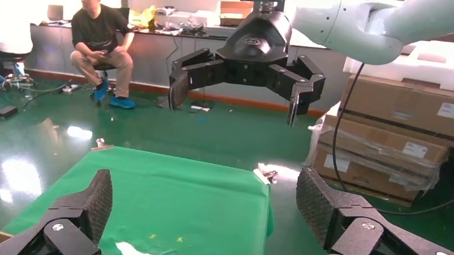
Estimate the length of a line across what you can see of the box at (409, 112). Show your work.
Actual size ~ 30.6 cm
Edges: (403, 135), (418, 82)
Apparent size = sqrt((418 - 403)**2 + (135 - 82)**2) = 55 px
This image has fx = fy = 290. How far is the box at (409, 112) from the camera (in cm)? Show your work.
Distance from the camera = focal length * actual size / apparent size = 290 * 30.6 / 55 = 161.3 cm
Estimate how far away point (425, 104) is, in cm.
158.5
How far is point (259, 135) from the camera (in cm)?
271.2
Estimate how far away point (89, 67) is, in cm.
289.3
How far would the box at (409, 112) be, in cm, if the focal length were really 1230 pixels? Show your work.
Distance from the camera = focal length * actual size / apparent size = 1230 * 30.6 / 55 = 684.3 cm
